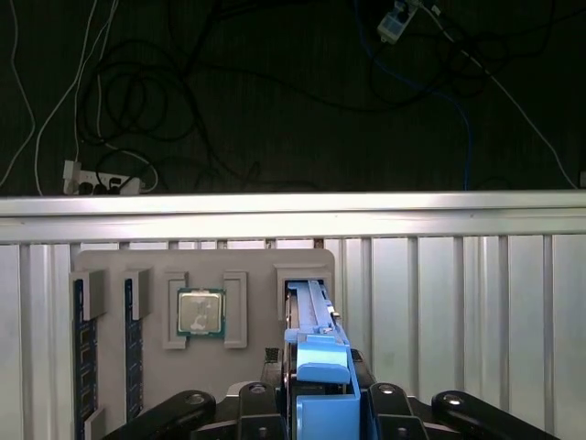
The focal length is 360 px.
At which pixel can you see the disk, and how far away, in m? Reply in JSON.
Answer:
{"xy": [319, 362], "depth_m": 0.125}

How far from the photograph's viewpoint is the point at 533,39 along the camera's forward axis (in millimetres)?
1158

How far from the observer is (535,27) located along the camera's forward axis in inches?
45.55

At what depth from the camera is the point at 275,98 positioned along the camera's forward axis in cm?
112.4

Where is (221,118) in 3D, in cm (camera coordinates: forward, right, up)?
(111.9, -22.3, 32.8)

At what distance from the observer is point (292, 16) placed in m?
1.118

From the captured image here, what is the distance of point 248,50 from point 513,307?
1.062 metres

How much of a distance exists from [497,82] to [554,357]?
110.8 cm

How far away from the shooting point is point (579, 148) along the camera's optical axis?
1178 millimetres

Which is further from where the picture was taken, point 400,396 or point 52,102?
point 52,102

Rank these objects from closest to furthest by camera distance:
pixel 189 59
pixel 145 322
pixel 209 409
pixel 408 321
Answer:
pixel 209 409
pixel 145 322
pixel 408 321
pixel 189 59

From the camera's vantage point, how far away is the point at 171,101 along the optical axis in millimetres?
1115

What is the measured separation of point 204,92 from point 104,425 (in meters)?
1.015

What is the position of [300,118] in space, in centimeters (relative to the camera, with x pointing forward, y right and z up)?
(112.9, 2.4, 33.0)

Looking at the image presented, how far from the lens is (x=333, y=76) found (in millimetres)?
1131

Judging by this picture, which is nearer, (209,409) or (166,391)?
(209,409)

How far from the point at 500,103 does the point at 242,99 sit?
83.0 cm

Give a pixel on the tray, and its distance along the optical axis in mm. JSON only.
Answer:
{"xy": [207, 260], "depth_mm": 291}

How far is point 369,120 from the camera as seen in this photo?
1.141 m
